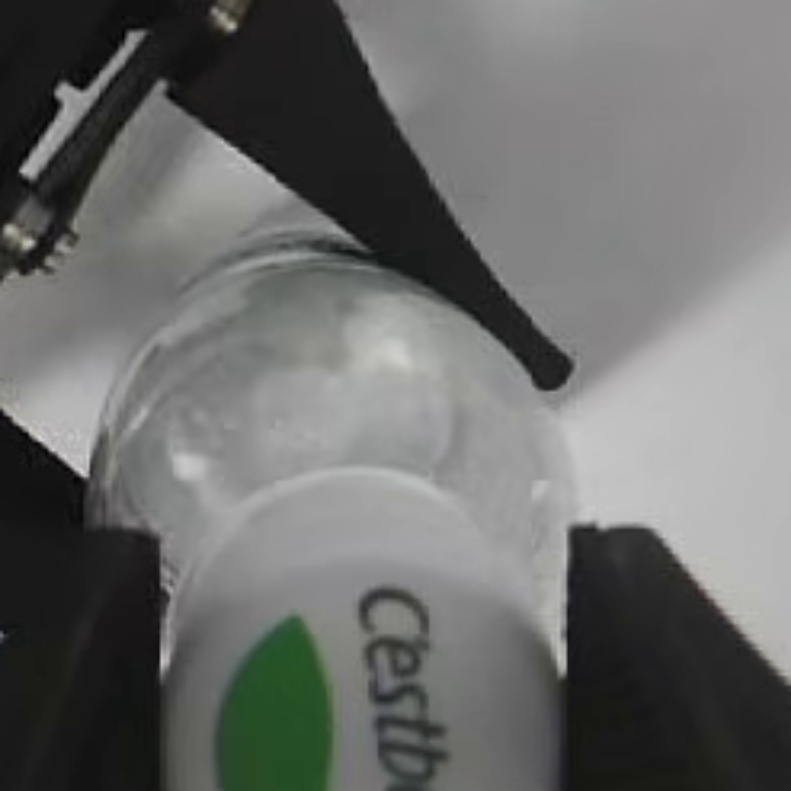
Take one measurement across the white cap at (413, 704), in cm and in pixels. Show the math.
Actual span ≈ 2.9 cm
Edge pixels: (168, 704), (558, 704)
Apparent span = 558 − 168 = 390 px
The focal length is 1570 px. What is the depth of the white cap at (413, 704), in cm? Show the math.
Depth = focal length × actual span ÷ apparent span = 1570 × 2.9 ÷ 390 = 11.7 cm
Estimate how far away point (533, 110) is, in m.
0.28
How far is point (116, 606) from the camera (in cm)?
10.3
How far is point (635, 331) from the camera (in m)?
0.28
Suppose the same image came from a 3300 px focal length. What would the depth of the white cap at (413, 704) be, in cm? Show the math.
Depth = focal length × actual span ÷ apparent span = 3300 × 2.9 ÷ 390 = 24.5 cm
